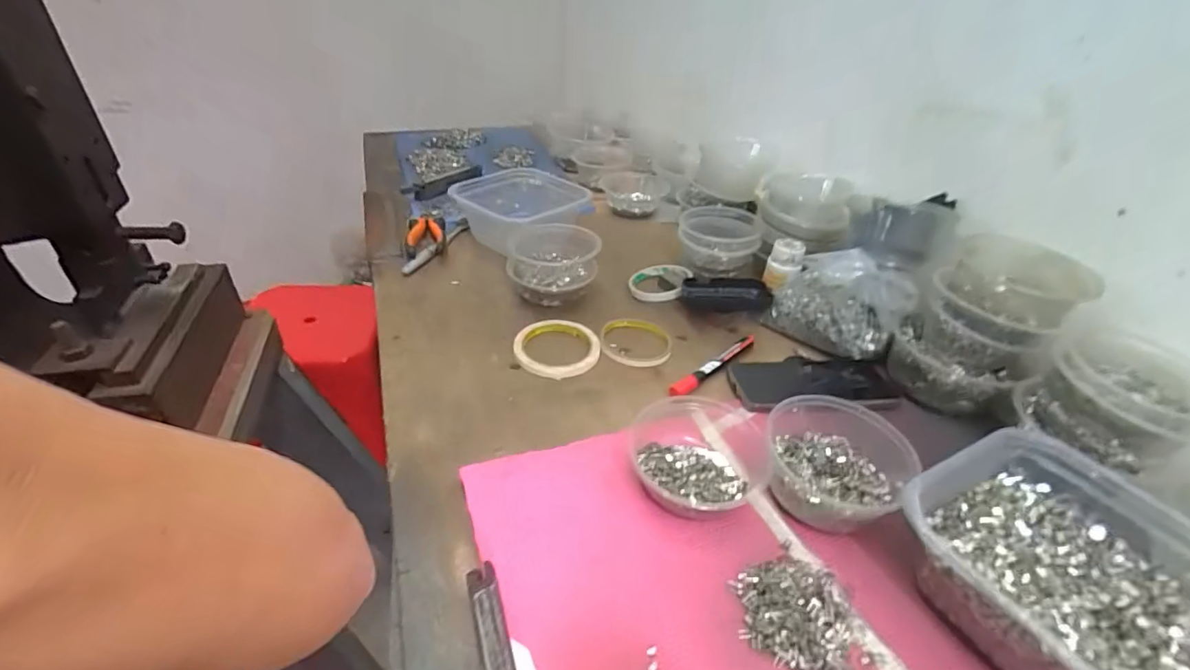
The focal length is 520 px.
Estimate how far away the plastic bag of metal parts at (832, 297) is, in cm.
60.7
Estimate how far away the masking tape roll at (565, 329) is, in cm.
60.1
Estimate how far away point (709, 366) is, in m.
0.576
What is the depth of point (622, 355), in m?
0.618
